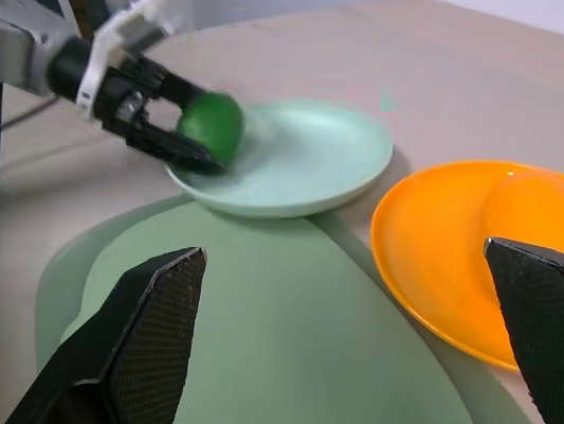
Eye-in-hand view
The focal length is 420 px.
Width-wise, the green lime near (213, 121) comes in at 2.0 inches.
